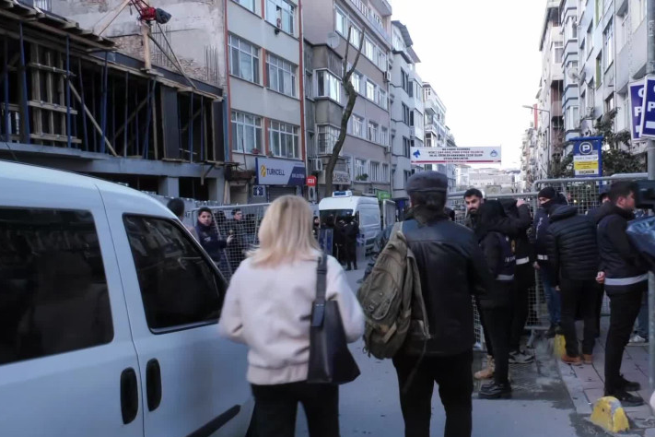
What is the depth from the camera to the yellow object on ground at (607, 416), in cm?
455.9
